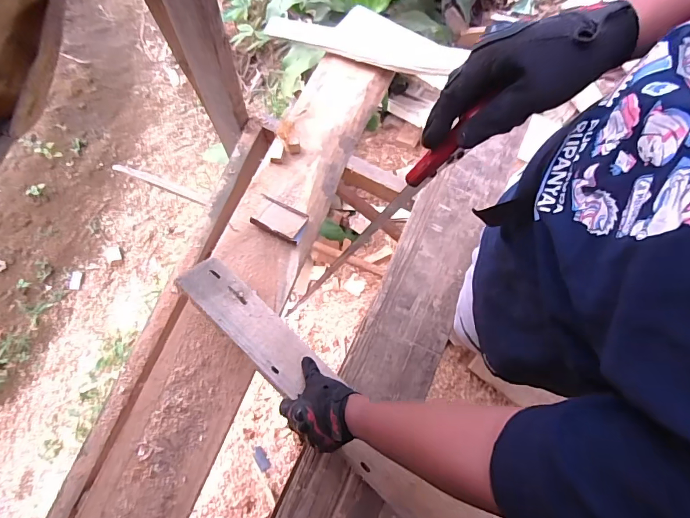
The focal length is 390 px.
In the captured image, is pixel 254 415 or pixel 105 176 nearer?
pixel 254 415

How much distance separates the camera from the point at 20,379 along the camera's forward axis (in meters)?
1.82

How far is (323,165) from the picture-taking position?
812mm

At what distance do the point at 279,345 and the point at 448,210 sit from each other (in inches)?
16.18

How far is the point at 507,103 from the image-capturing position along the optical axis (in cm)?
33.9

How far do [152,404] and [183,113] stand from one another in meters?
2.07

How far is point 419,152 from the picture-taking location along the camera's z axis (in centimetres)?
151.9

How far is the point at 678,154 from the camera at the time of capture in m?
0.23

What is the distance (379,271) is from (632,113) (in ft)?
3.83

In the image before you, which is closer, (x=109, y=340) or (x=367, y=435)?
(x=367, y=435)

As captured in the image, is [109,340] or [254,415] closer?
[254,415]

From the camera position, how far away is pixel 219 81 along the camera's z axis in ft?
2.35

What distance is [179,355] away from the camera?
70.9 cm

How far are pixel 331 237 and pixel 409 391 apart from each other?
0.78 metres

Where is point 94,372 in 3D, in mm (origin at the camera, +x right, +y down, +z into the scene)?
(-1174, 530, 1850)

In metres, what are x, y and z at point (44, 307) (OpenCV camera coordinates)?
(-1.486, 0.240, 1.952)

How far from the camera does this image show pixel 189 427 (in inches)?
26.48

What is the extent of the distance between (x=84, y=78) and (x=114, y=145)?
437mm

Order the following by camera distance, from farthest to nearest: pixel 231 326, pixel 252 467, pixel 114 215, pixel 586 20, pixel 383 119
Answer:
pixel 114 215
pixel 383 119
pixel 252 467
pixel 231 326
pixel 586 20

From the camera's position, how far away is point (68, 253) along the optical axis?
2037 mm

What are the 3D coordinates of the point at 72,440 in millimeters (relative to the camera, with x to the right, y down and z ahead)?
(-1181, 785, 1710)

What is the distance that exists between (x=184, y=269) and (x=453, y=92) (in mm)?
607

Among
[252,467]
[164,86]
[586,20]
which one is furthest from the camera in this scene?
[164,86]
